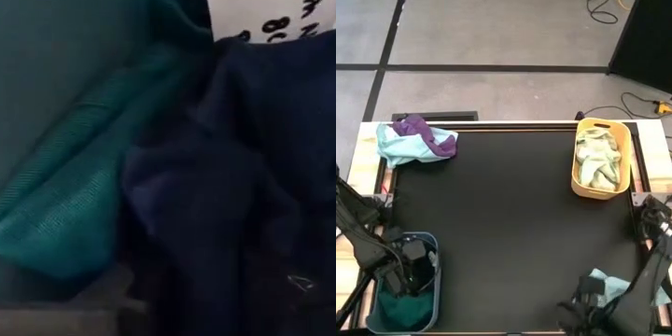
> does the teal-green towel located at [64, 224] fall within 2 cm of gripper tips
nope
